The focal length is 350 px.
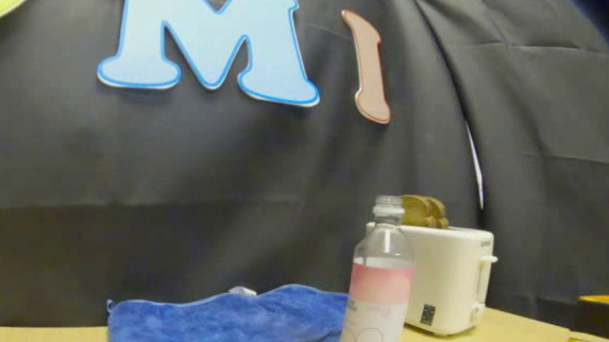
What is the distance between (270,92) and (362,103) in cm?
24.8

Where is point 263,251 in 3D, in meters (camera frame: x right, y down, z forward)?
(-0.066, 0.148, 0.539)

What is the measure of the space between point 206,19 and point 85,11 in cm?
20.5

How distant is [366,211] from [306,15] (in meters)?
0.487

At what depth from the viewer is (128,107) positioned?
430 mm

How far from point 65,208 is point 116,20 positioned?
35.2cm

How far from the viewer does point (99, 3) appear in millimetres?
427

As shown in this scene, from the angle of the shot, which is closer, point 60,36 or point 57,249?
point 57,249

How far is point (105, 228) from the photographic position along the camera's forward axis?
0.383 m

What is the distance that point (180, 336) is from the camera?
1.041 ft

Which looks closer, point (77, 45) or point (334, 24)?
point (77, 45)

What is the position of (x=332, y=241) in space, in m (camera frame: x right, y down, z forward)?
(0.056, 0.147, 0.638)

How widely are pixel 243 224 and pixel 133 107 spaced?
26.3 centimetres

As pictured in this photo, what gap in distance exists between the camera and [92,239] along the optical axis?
14.53 inches

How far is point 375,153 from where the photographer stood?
29.65 inches

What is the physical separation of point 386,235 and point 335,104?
42.6 centimetres

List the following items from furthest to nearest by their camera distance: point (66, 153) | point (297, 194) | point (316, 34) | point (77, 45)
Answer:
point (316, 34), point (297, 194), point (77, 45), point (66, 153)

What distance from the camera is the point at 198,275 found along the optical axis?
1.515 ft

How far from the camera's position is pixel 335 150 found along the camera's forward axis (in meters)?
0.667

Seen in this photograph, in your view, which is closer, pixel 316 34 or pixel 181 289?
pixel 181 289

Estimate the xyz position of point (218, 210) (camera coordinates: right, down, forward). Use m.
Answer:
(-0.129, 0.068, 0.496)

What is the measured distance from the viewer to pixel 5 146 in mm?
310

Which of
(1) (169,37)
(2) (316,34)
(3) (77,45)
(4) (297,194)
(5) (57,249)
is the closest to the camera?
(5) (57,249)
